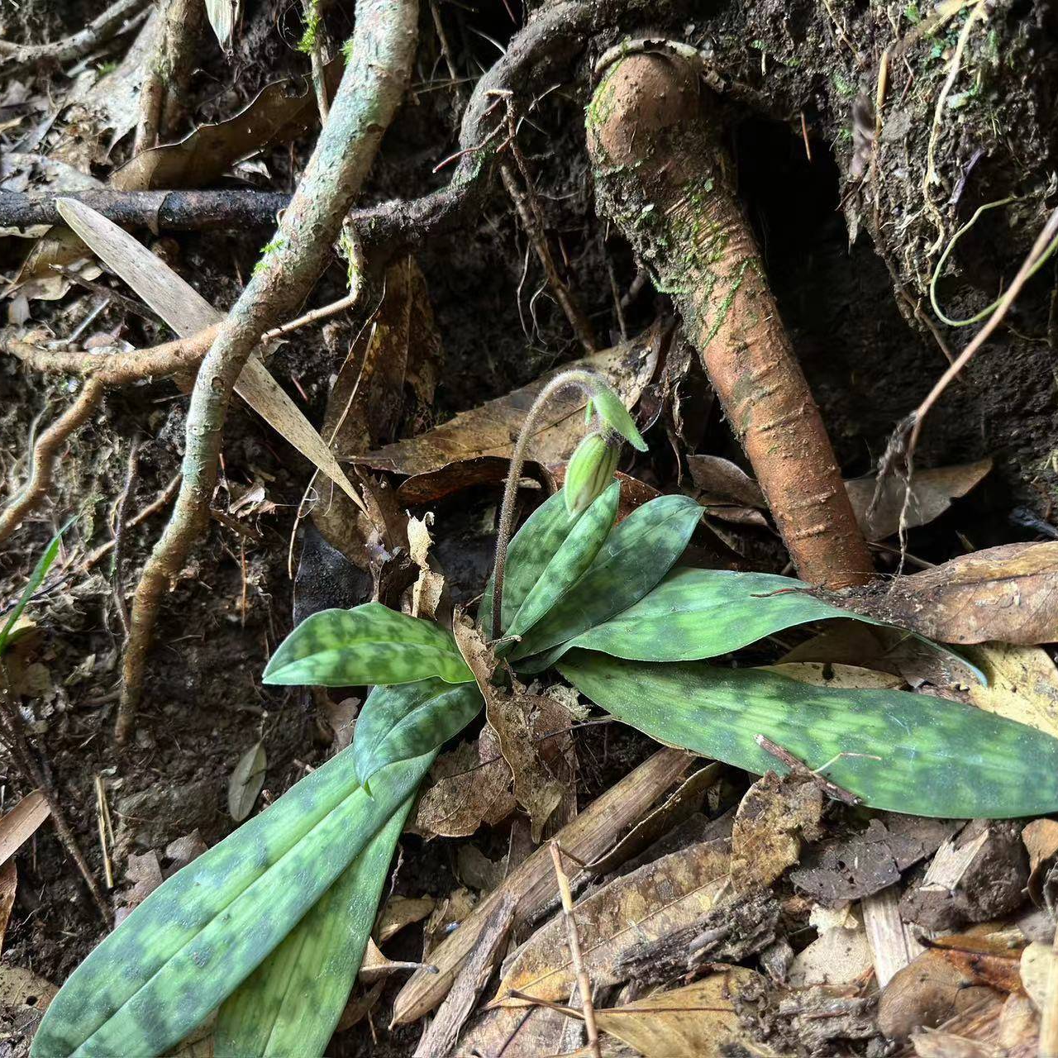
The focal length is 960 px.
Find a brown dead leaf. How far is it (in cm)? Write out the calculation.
Position in the image: (543, 874)
Opposite edges: (393, 1014), (683, 752)
Size in the image = √((683 − 393)² + (1014 − 752)²) = 391 px
Actual size ≈ 8.9 cm
Depth = focal length × actual size / size in the image = 960 × 8.9 / 391 = 21.9 cm
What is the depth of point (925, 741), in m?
0.195
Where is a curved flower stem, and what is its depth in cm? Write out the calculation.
Position in the image: (517, 469)
Opposite edges: (489, 635), (563, 373)
Size in the image = √((563 − 489)² + (635 − 373)²) = 272 px
Actual size ≈ 6.1 cm
Depth = focal length × actual size / size in the image = 960 × 6.1 / 272 = 21.5 cm
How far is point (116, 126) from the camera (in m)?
0.306
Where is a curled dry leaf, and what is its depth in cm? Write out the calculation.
Position in the image: (512, 412)
Opposite edges: (354, 460), (655, 361)
Size in the image = √((655 − 354)² + (460 − 361)²) = 317 px
Actual size ≈ 9.2 cm
Depth = focal length × actual size / size in the image = 960 × 9.2 / 317 = 27.9 cm
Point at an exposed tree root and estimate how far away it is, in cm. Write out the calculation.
Position in the image: (722, 299)
Opposite edges: (621, 58), (845, 583)
Size in the image = √((845 − 621)² + (583 − 58)²) = 571 px
Actual size ≈ 14.0 cm
Depth = focal length × actual size / size in the image = 960 × 14.0 / 571 = 23.5 cm
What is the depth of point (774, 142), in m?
0.263
